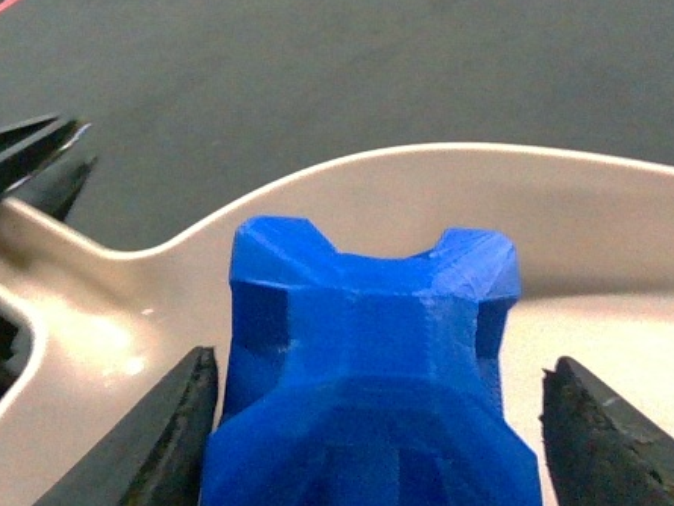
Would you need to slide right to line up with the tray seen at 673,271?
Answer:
yes
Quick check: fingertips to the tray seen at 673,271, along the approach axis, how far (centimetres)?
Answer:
approximately 7.6 centimetres
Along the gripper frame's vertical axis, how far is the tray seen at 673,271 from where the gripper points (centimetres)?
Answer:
down by 4.1 centimetres
